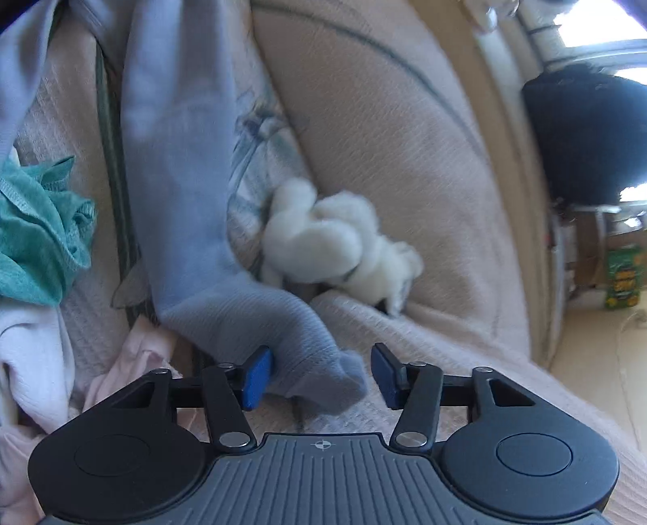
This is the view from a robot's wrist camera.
foreground pick, pixel (x=242, y=219) vs pixel (x=404, y=244): pixel (x=242, y=219)
which nearer pixel (x=560, y=279) vs pixel (x=353, y=74): pixel (x=353, y=74)
pixel (x=300, y=141) depth estimate: 26 cm
